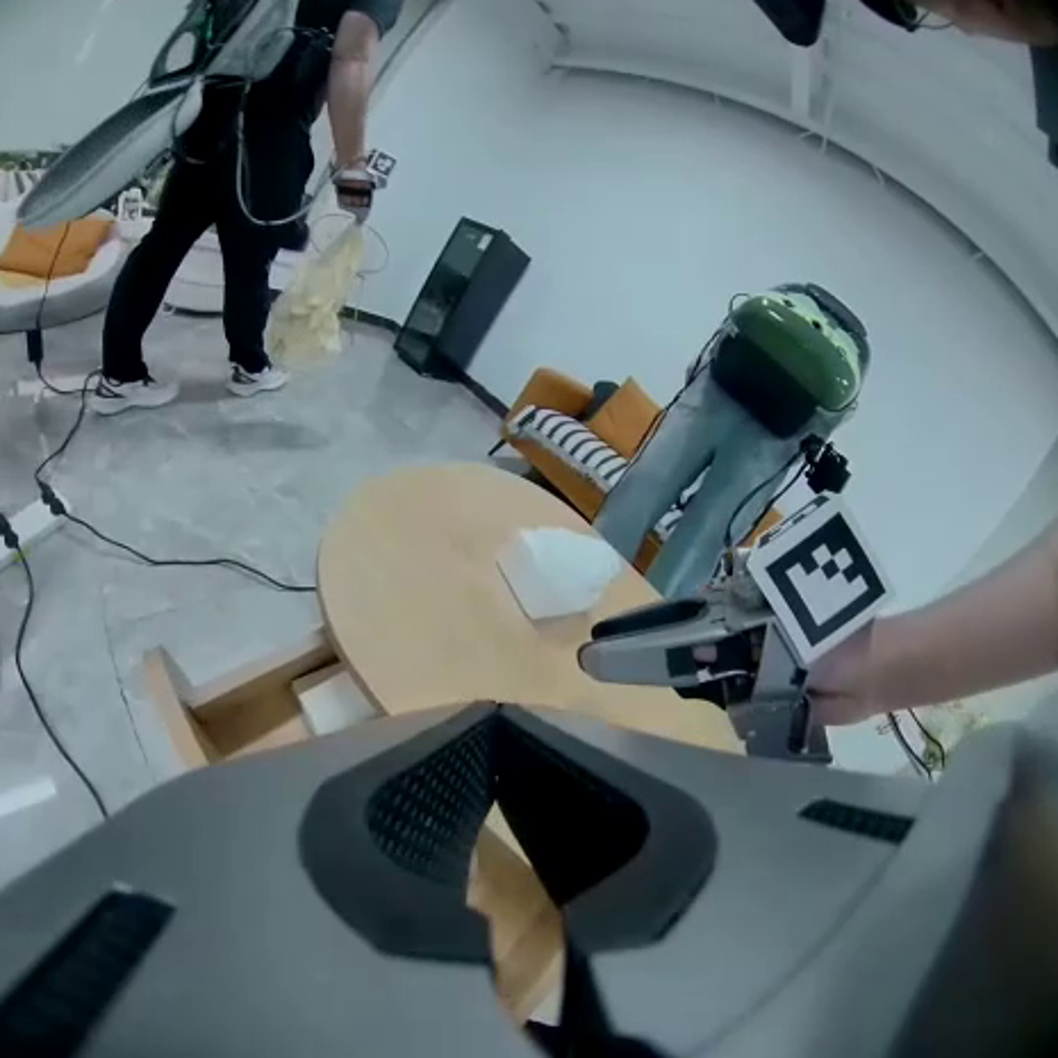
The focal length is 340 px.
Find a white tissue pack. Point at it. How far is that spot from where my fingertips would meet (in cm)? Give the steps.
Where the fingertips would meet: at (517, 701), depth ≈ 11.0 cm
White tissue pack: at (558, 574), depth ≈ 33.4 cm
Forward = object depth - fingertip depth = 33.4 - 11.0 = 22.4 cm
Right of the fingertips ≈ 5.6 cm
Down from the fingertips ≈ -2.3 cm
Distance = sqrt(forward^2 + right^2 + down^2) = sqrt(22.4^2 + 5.6^2 + (-2.3)^2) = 23.2 cm
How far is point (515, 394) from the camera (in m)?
2.285
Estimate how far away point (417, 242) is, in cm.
212.5
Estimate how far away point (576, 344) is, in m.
1.960
